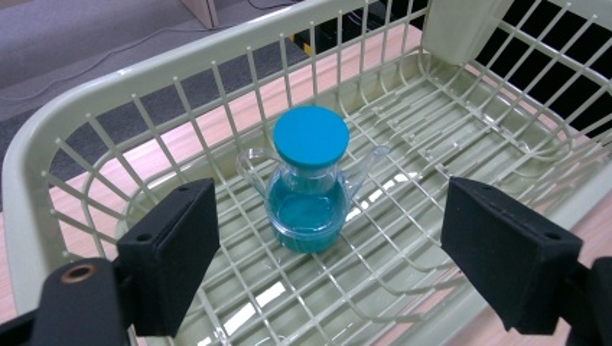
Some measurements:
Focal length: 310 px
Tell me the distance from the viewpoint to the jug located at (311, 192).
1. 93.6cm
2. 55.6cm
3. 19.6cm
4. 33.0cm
3.
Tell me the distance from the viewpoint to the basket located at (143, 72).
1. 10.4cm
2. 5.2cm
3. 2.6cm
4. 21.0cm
4.
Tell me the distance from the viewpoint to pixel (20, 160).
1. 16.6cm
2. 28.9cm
1.
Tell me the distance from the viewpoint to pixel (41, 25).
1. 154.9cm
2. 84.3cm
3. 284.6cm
1.
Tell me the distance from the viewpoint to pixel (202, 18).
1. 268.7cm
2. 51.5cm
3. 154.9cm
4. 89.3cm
3.
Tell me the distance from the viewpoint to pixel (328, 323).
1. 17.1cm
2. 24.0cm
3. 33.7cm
2.
